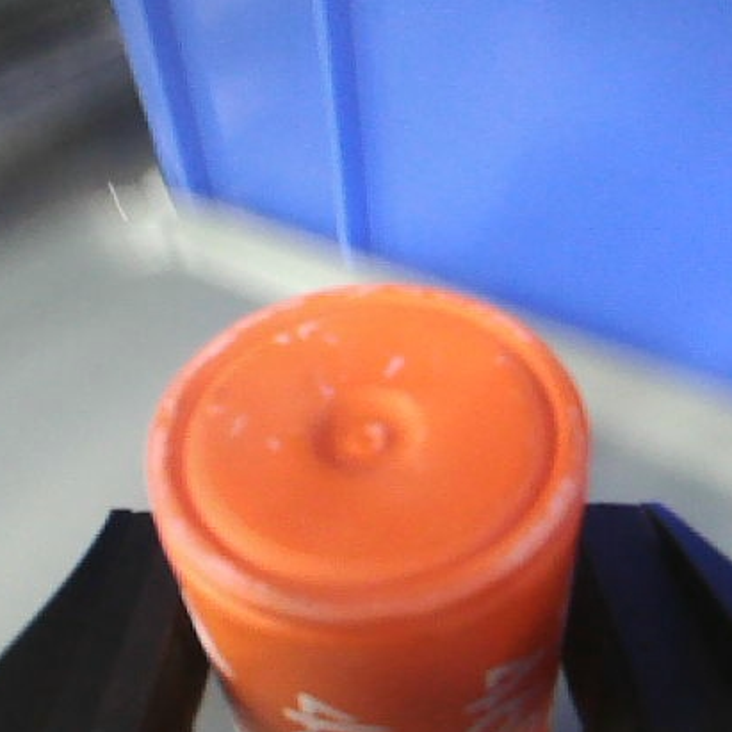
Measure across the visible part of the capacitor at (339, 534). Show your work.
Real size ≈ 3.7 cm
Edge pixels: (159, 534), (579, 534)
Size in pixels = 579 − 159 = 420 px
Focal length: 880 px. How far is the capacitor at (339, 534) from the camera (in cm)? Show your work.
Depth = focal length × real size ÷ size in pixels = 880 × 3.7 ÷ 420 = 7.8 cm
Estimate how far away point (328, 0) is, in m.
0.210
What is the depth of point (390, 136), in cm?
23.0
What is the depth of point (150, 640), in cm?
8.2
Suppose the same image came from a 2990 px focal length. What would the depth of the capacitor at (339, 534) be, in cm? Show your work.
Depth = focal length × real size ÷ size in pixels = 2990 × 3.7 ÷ 420 = 26.3 cm
